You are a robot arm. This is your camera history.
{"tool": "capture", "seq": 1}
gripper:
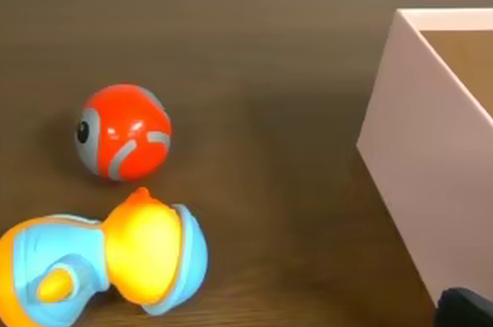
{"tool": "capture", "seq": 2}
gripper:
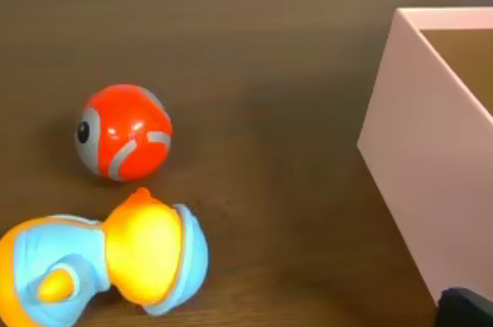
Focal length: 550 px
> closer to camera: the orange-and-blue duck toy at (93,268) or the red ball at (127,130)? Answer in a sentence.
That's the orange-and-blue duck toy.
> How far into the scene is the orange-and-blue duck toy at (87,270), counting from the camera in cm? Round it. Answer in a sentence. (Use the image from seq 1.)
It's roughly 24 centimeters from the lens.
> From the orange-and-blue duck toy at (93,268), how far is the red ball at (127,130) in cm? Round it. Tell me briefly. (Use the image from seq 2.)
Just about 9 centimeters.
